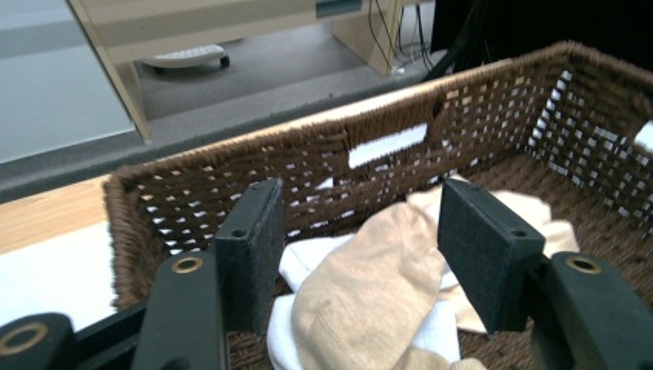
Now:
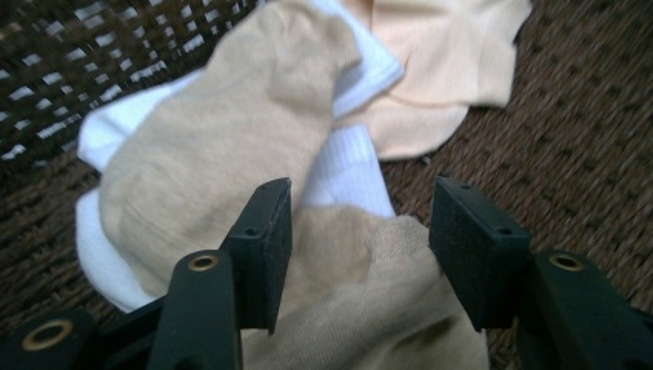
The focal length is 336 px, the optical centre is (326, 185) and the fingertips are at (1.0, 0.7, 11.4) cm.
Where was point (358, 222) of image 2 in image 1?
[440, 365]
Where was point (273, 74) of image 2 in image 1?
[402, 256]
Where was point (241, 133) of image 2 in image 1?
[381, 290]
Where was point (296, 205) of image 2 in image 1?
[407, 345]
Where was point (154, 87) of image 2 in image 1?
[321, 237]
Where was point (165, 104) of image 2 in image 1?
[334, 255]
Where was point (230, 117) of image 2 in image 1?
[374, 277]
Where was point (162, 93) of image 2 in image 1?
[328, 244]
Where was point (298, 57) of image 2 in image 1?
[416, 247]
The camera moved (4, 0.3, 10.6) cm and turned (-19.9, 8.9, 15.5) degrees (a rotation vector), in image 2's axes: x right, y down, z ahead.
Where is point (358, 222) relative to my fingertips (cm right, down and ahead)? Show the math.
Match in image 1: (440, 365)
Lens distortion: small
Corrected for the turn = (440, 365) rotated by (19.9, -8.9, -15.5) degrees = (400, 206)
Shift in x = 400 - 358 = 42 px
Pixels from centre = 400 - 326 = 74 px
Depth = (focal length · move right - pixels from centre · move ahead) / shift = (336 · 4 - 74 · 10.6) / 42 = (1344 - 784.4) / 42 = 559.6 / 42 = 13.3 cm
Right of the camera = (x - centre x) · depth / focal length = (358 - 326) · 13.3 / 336 = 1.3 cm
Down from the camera = (y - centre y) · depth / focal length = (222 - 185) · 13.3 / 336 = 1.5 cm
From the fingertips = (right, down, depth) - fingertips = (1.3, 1.5, 13.3) - (1.0, 0.7, 11.4) = (0.3, 0.8, 1.9) cm
Is that point where the fingertips would close? no
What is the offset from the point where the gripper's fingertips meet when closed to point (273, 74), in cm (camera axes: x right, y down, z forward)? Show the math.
Match in image 1: (402, 256)
Lens distortion: small
Corrected for the turn = (402, 256) rotated by (19.9, -8.9, -15.5) degrees = (349, 124)
Shift in x = 349 - 273 = 76 px
Pixels from centre = 349 - 326 = 23 px
Depth = (focal length · move right - pixels from centre · move ahead) / shift = (336 · 4 - 23 · 10.6) / 76 = (1344 - 243.8) / 76 = 1100.2 / 76 = 14.5 cm
Right of the camera = (x - centre x) · depth / focal length = (273 - 326) · 14.5 / 336 = -2.3 cm
Down from the camera = (y - centre y) · depth / focal length = (74 - 185) · 14.5 / 336 = -4.8 cm
From the fingertips = (right, down, depth) - fingertips = (-2.3, -4.8, 14.5) - (1.0, 0.7, 11.4) = (-3.3, -5.5, 3.1) cm
Is that point where the fingertips would close? no
